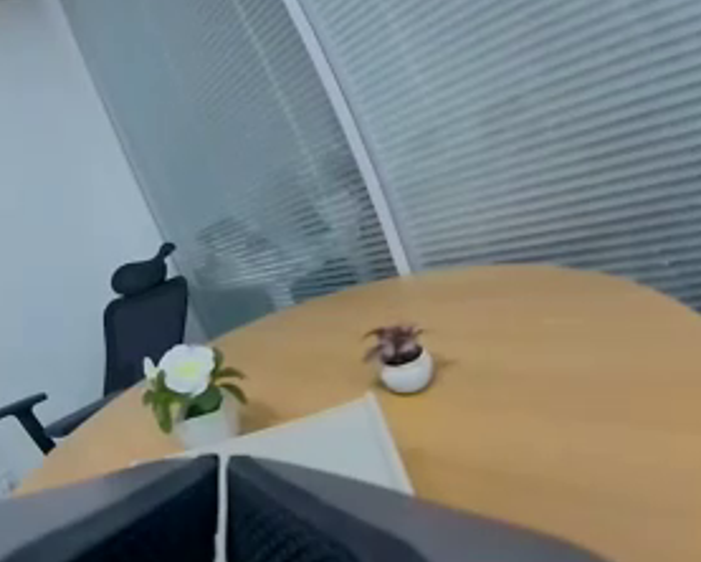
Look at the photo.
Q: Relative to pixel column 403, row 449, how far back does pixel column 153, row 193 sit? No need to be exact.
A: 1059 mm
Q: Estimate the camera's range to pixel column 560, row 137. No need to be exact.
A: 644 mm
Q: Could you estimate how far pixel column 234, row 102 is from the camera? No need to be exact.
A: 994 mm
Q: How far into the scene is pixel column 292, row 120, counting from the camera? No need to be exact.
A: 925 mm
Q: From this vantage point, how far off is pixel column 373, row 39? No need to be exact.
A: 727 mm
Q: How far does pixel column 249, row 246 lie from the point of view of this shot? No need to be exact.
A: 1244 mm
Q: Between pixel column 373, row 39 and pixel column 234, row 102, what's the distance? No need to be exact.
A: 466 mm
